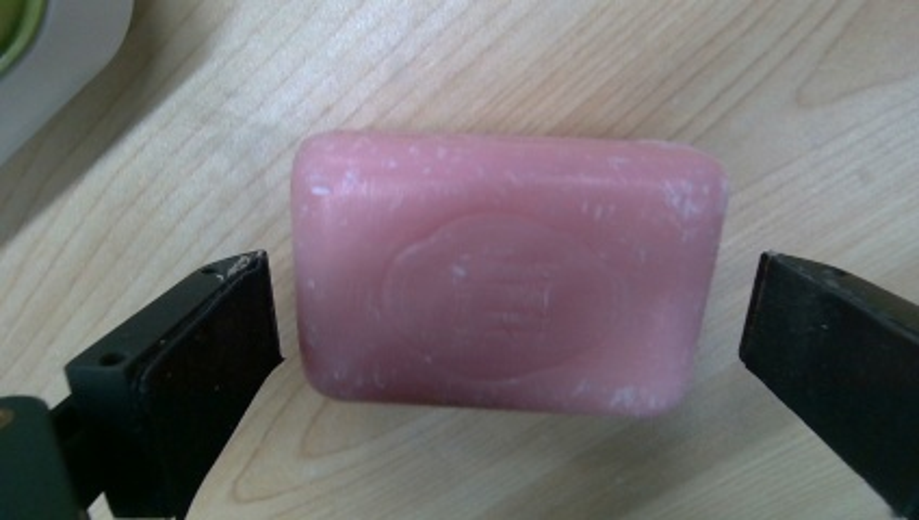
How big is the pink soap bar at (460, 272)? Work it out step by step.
Actual span ~ 6.2 cm
Endpoints: (295, 267), (708, 280)
Span in pixels = sqrt((708 - 295)**2 + (280 - 267)**2) = 413 px
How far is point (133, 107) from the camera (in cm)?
10.3
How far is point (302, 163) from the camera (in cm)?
6.5
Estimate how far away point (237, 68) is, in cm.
10.0
